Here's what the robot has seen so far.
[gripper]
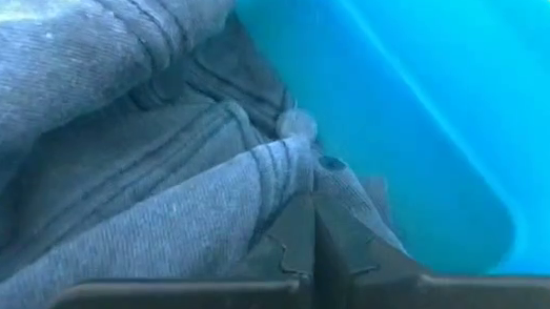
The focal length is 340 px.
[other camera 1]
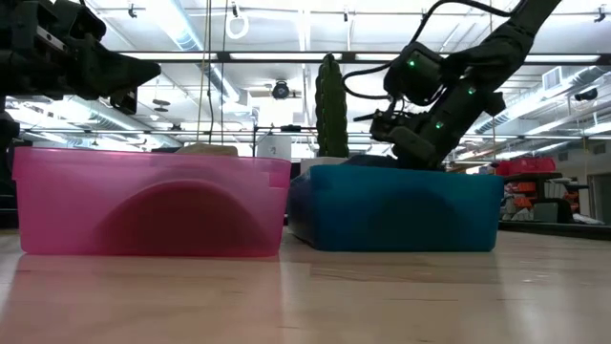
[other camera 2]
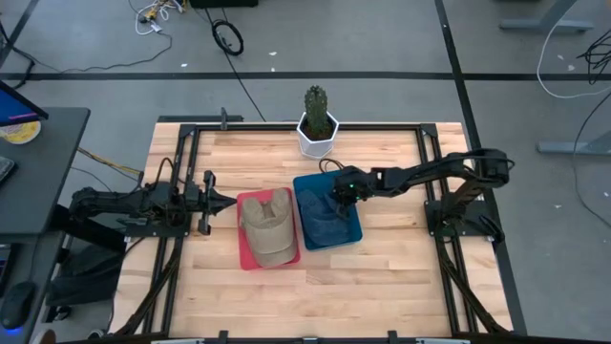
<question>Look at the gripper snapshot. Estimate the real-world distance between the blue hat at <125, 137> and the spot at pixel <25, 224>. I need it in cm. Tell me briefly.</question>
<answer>My estimate is 3.4 centimetres.</answer>
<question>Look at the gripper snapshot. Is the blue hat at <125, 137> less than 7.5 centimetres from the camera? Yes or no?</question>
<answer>No</answer>
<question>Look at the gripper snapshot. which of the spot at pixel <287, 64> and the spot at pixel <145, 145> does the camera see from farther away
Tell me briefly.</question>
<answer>The spot at pixel <287, 64> is farther.</answer>
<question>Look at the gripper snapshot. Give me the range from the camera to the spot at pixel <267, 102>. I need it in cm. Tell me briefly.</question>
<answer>The depth is 13.0 centimetres.</answer>
